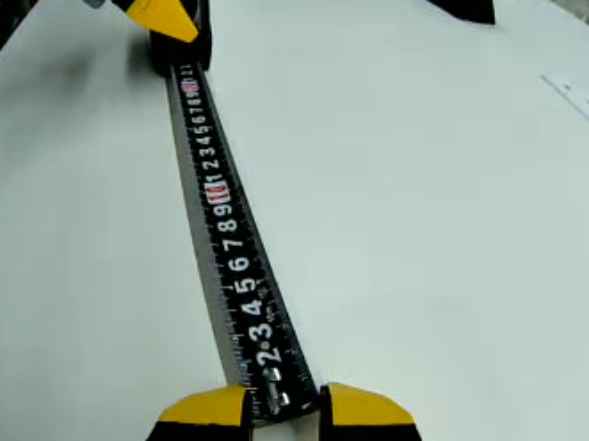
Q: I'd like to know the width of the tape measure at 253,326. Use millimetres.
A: 27mm
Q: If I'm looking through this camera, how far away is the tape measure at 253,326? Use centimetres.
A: 12.5cm
